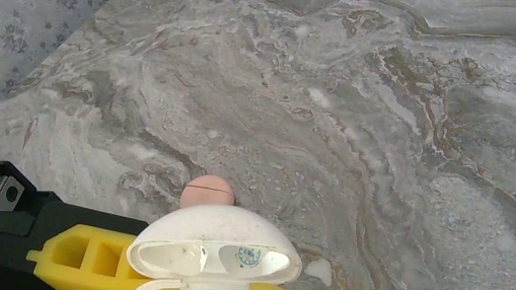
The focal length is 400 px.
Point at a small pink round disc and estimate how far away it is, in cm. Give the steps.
Location: (207, 190)
Edges: (183, 192), (232, 189)
Apparent span = sqrt((232 - 183)^2 + (192 - 189)^2) = 49 px
Physical span: about 4.6 cm
Distance from the camera = focal length * physical span / apparent span = 400 * 4.6 / 49 = 37.6 cm
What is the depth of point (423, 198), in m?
0.308
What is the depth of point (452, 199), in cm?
30.0
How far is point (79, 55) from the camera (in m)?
0.595
